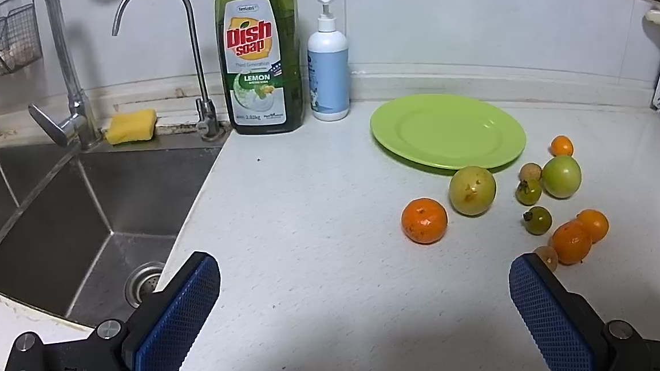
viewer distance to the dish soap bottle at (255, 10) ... 0.401 metres
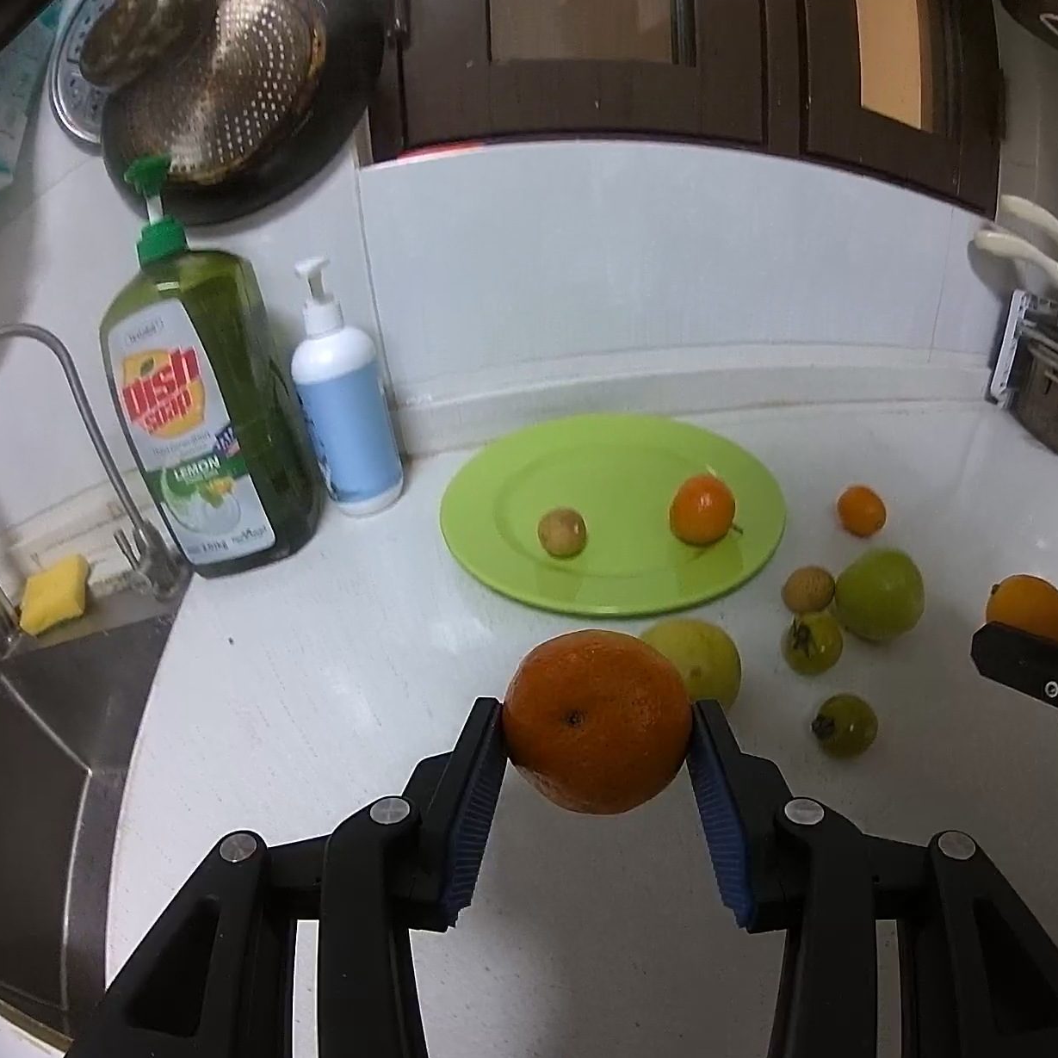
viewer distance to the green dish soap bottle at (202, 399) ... 0.232 metres
